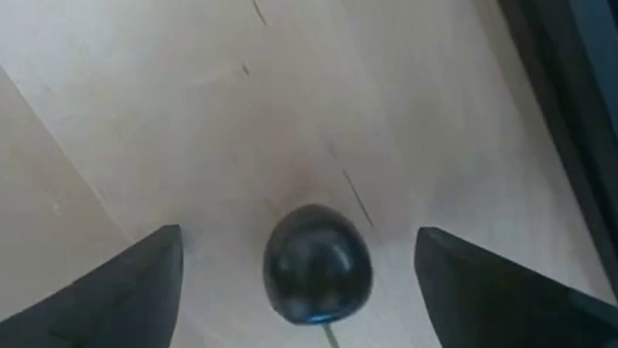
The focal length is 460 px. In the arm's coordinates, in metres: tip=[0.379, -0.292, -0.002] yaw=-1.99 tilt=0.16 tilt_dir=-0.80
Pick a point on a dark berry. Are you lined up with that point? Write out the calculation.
Dark berry: pixel (317, 264)
Spot straight below the gripper: (294, 258)
Offset right in the image ≈ 0.004 m
Offset up in the image ≈ 0.003 m
Image right, in the arm's axes = (cos(yaw), sin(yaw)) = (cos(-1.99), sin(-1.99)) = (-0.407, -0.913)
Image up, in the arm's axes = (-sin(yaw), cos(yaw)) = (0.913, -0.407)
Move = offset right × image right + offset up × image up = 0.004 × (-0.407, -0.913) + 0.003 × (0.913, -0.407) = (0.001, -0.005) m
New position = tip + move = (0.379, -0.292) + (0.001, -0.005) = (0.380, -0.297) m
Distance to move = √(0.001² + (-0.005)²) = 0.005 m
Lined up (within 0.02 m)? 0.005 < 0.02, so yes
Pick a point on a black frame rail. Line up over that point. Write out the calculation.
Black frame rail: pixel (593, 67)
Spot straight below the gripper: (294, 258)
Offset right in the image ≈ 0.055 m
Offset up in the image ≈ 0.044 m
Image right, in the arm's axes = (cos(yaw), sin(yaw)) = (cos(-1.99), sin(-1.99)) = (-0.407, -0.913)
Image up, in the arm's axes = (-sin(yaw), cos(yaw)) = (0.913, -0.407)
Move = offset right × image right + offset up × image up = 0.055 × (-0.407, -0.913) + 0.044 × (0.913, -0.407) = (0.018, -0.068) m
New position = tip + move = (0.379, -0.292) + (0.018, -0.068) = (0.397, -0.360) m
Distance to move = √(0.018² + (-0.068)²) = 0.070 m
Lined up before the move (within 0.02 m)? 0.070 ≥ 0.02, so no
